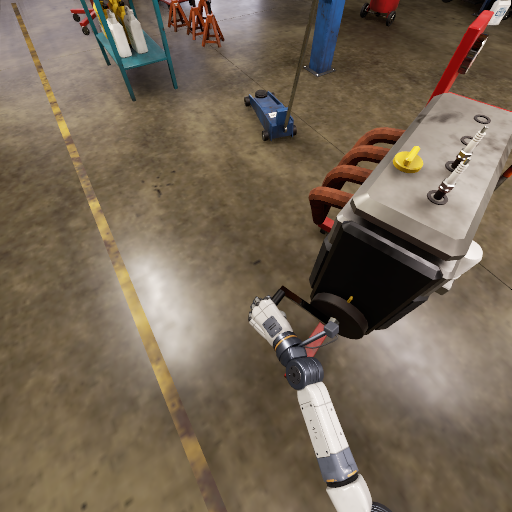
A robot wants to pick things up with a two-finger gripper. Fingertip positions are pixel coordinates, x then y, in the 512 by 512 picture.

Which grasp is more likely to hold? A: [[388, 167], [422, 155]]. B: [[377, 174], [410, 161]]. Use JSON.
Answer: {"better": "A", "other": "finger_hits_object"}

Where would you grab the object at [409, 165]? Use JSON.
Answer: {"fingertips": [[388, 155], [427, 170]]}

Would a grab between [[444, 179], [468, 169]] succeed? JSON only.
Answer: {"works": true}

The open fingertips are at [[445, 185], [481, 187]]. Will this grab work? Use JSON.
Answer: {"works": false, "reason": "misses"}

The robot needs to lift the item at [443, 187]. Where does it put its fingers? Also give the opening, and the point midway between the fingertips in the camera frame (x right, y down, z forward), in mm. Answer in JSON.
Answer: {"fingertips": [[449, 163], [462, 187]], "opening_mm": 55, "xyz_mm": [314, -128, 415]}

